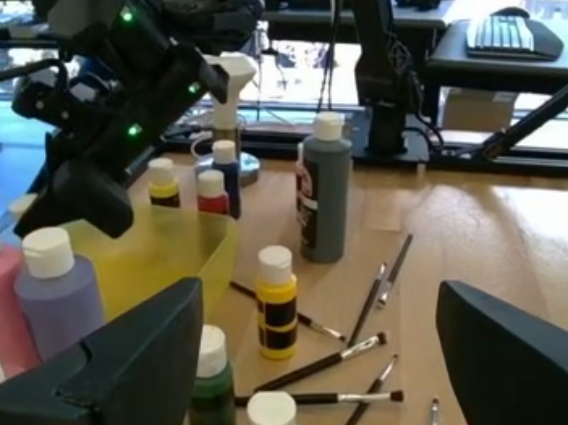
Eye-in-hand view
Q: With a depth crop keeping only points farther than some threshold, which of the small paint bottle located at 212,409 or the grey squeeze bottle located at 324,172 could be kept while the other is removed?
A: the grey squeeze bottle
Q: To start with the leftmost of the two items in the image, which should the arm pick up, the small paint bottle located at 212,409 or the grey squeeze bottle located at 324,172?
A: the small paint bottle
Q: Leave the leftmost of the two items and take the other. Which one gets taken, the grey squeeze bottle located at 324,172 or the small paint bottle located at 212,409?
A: the grey squeeze bottle
